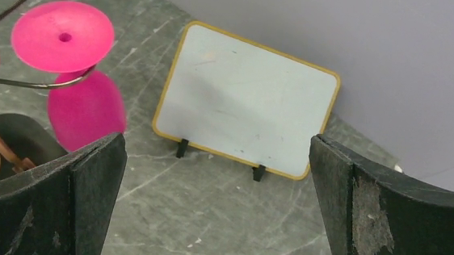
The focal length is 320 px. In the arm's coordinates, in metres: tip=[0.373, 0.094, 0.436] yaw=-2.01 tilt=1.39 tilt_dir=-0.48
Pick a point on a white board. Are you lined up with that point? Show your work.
White board: at (250, 103)
Going straight down, the gripper lands at: (164, 235)
Error right in the image: about 0.125 m
Error up in the image: about 0.216 m
Image right, in the arm's axes = (cos(yaw), sin(yaw)) = (cos(-2.01), sin(-2.01)) = (-0.425, -0.905)
Image up, in the arm's axes = (-sin(yaw), cos(yaw)) = (0.905, -0.425)
Move = error right * image right + error up * image up = 0.125 * (-0.425, -0.905) + 0.216 * (0.905, -0.425) = (0.142, -0.205) m
New position = tip + move = (0.373, 0.094) + (0.142, -0.205) = (0.515, -0.111) m
Distance to move = sqrt(0.142^2 + (-0.205)^2) = 0.249 m
Lined up (within 0.02 m)? 0.249 >= 0.02, so no
